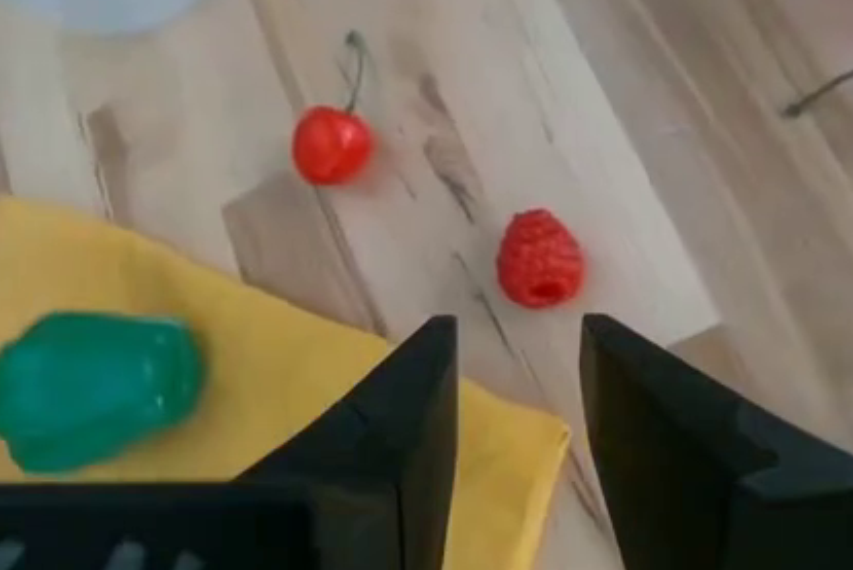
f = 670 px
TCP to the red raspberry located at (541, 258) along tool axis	65 mm
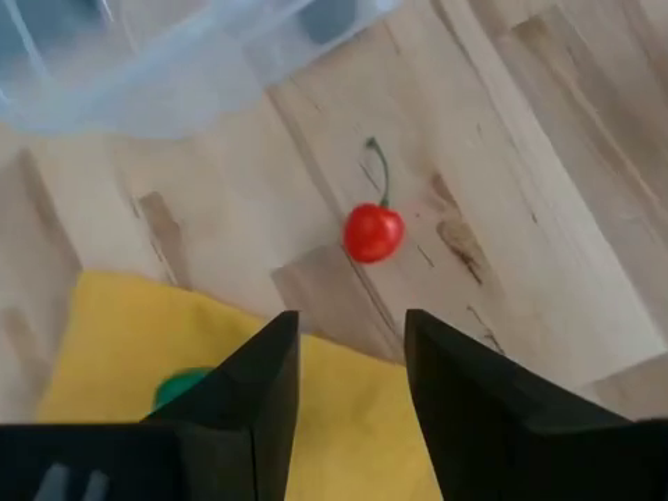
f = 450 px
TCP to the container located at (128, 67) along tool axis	48 mm
